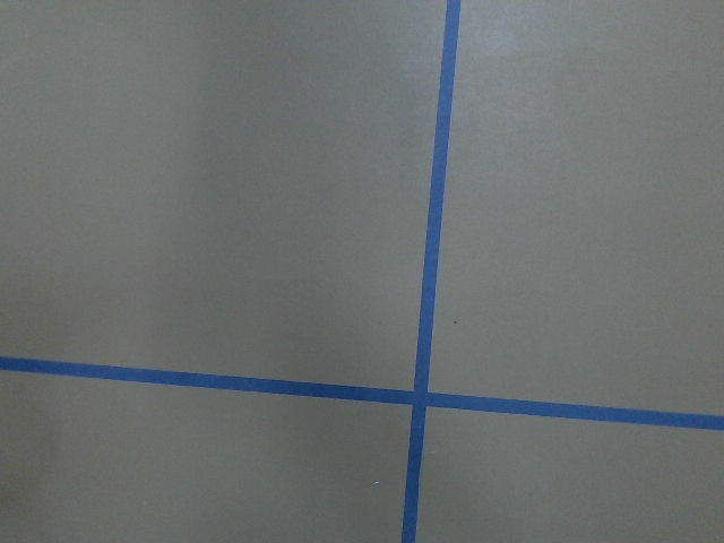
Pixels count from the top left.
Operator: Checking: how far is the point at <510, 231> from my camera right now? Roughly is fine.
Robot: 15 in, roughly.
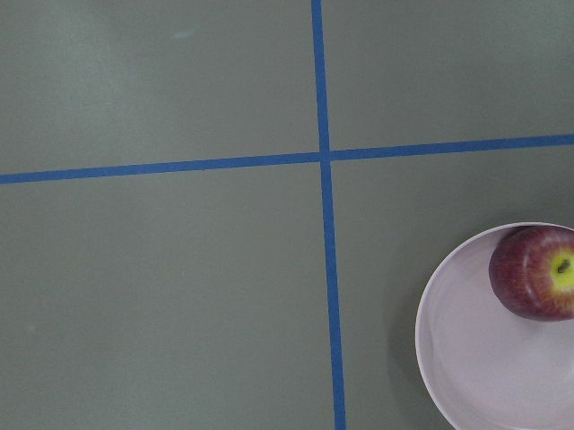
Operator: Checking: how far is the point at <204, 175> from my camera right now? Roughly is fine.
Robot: 17 in, roughly.
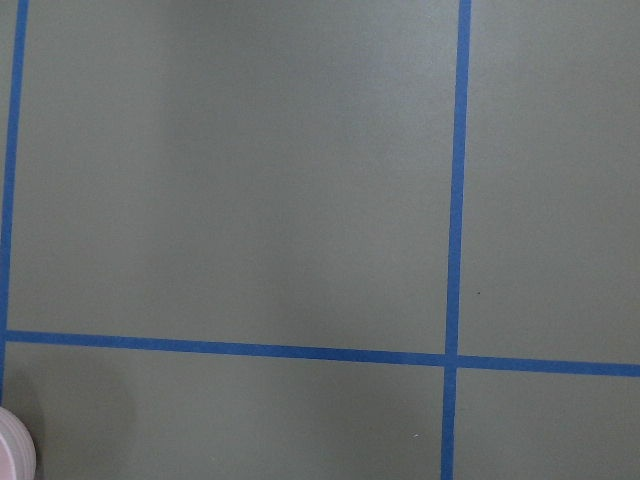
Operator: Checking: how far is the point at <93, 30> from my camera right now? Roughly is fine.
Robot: 16 in, roughly.
